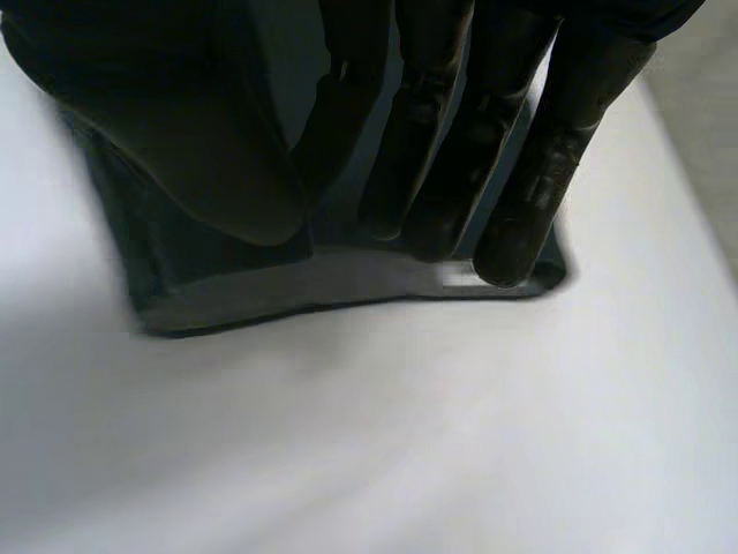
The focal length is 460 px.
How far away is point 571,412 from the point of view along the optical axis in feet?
1.05

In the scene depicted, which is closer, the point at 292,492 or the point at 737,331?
the point at 292,492

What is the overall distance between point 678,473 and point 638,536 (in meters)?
0.08

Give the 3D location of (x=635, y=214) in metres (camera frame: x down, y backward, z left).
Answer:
(-0.062, -0.476, -0.286)

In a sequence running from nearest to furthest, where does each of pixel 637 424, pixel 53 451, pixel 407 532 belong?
pixel 53 451 → pixel 407 532 → pixel 637 424

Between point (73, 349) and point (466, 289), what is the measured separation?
0.21 m

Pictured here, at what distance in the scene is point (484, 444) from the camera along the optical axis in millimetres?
270

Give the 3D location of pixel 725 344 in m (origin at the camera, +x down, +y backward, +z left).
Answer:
(0.080, -0.507, -0.407)

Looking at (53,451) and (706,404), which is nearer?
(53,451)

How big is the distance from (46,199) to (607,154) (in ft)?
1.64

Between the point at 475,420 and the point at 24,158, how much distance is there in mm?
262

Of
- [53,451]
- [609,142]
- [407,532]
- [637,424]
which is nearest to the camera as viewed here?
[53,451]

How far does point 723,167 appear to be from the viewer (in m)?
0.57

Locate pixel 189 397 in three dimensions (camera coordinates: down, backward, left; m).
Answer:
(0.053, -0.195, 0.075)

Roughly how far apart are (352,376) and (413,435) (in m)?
0.05

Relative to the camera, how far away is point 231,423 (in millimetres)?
200

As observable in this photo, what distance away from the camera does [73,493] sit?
6.60 inches

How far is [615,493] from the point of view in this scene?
1.052 feet

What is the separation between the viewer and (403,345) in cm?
25.9

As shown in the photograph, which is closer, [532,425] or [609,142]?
[532,425]

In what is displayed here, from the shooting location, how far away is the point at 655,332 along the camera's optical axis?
0.42 m

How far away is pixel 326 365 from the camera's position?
23.2 cm

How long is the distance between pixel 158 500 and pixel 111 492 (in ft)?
0.06
